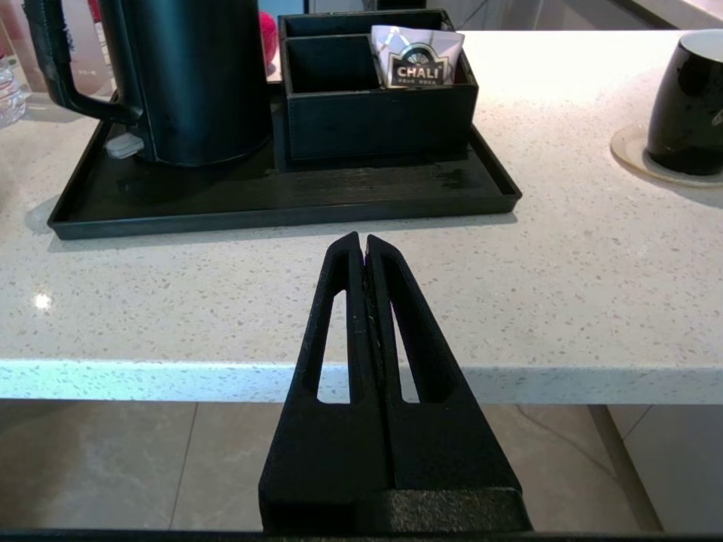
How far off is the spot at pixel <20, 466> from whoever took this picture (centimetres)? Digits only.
106.7
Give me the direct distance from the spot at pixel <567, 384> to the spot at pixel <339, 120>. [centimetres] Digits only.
27.3
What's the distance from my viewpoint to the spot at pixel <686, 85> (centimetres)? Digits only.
41.4
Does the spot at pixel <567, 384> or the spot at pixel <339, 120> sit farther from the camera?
spot at pixel <339, 120>
